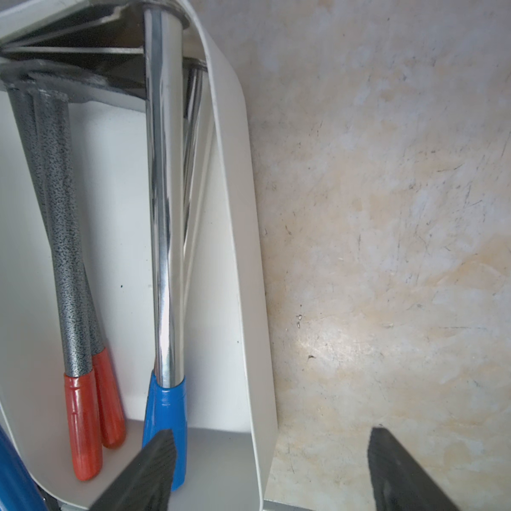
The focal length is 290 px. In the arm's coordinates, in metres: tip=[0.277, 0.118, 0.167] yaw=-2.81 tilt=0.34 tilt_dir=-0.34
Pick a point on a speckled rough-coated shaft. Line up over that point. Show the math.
Speckled rough-coated shaft: at (50, 101)
Where the gripper would land: (325, 284)
Offset right in the picture: about -0.206 m
Offset up in the picture: about 0.130 m
Picture right, in the arm's axes = (cos(yaw), sin(yaw)) = (cos(-2.81), sin(-2.81)) = (-0.946, -0.326)
Picture up, in the arm's axes = (-sin(yaw), cos(yaw)) = (0.326, -0.946)
Move = offset right * picture right + offset up * picture up = -0.206 * (-0.946, -0.326) + 0.130 * (0.326, -0.946) = (0.237, -0.056) m
Target = tip + move = (0.277, 0.118) + (0.237, -0.056) = (0.514, 0.062) m
Length of the move = sqrt(0.237^2 + (-0.056)^2) = 0.244 m
Lined up already (within 0.02 m)? 0.244 >= 0.02, so no
